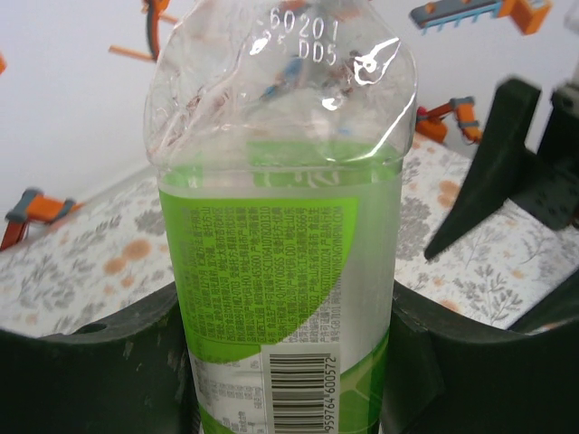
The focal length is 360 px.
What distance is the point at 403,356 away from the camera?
7.7 centimetres

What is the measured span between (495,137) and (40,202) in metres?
0.642

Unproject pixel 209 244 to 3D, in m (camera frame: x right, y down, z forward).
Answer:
(-0.015, 0.005, 0.068)

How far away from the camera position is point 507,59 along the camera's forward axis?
686 mm

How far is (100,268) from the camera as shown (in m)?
0.533

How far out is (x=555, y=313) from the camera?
18.6 cm

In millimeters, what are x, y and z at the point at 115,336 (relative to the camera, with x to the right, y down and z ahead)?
(-32, 22, 66)

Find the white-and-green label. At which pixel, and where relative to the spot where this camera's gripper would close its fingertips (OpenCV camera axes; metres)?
(270, 243), offset (-0.004, -0.014, -0.083)

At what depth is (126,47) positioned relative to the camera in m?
0.555

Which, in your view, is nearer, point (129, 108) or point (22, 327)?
point (22, 327)

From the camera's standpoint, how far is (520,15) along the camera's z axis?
640mm

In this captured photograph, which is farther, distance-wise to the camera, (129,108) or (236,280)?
(129,108)

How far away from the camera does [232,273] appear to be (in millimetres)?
69

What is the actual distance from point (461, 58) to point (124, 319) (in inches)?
33.53

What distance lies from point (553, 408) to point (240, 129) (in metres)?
0.058

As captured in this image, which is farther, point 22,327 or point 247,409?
point 22,327

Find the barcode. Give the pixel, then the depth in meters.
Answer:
(304,380), 0.076 meters

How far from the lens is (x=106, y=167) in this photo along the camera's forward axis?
639 mm

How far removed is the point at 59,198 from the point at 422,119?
2.619 feet
